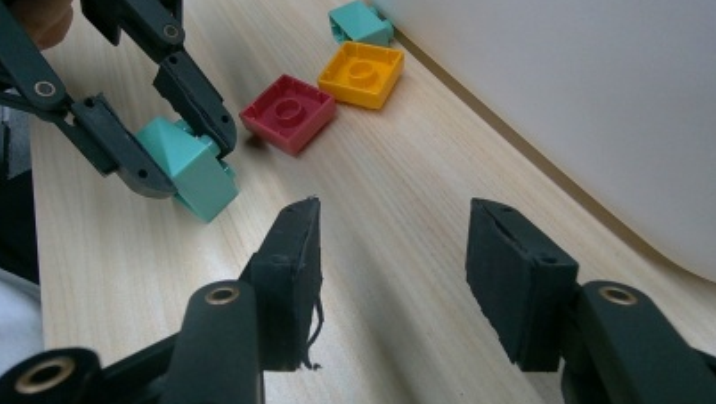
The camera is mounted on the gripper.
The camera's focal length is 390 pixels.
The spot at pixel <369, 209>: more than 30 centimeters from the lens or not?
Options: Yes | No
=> No
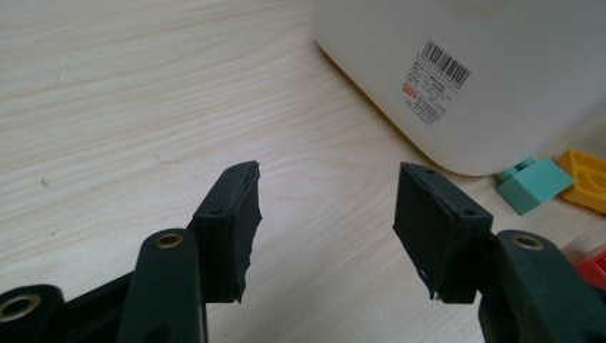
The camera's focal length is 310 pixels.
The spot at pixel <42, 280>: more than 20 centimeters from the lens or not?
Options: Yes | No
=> No
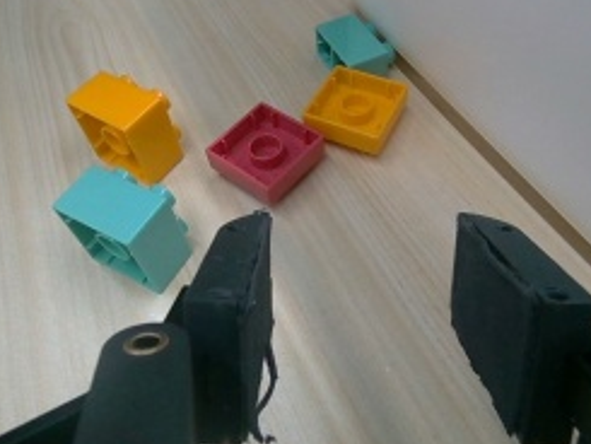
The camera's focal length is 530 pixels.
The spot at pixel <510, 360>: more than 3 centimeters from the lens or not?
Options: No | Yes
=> Yes
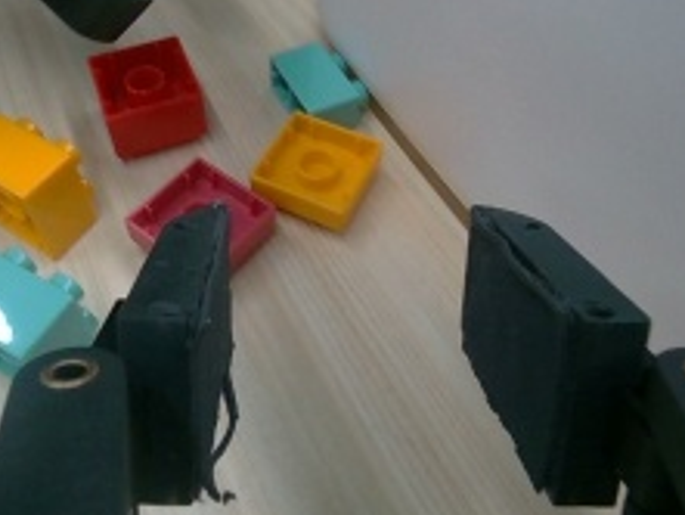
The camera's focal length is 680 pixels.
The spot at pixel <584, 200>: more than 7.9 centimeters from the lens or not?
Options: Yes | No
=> Yes
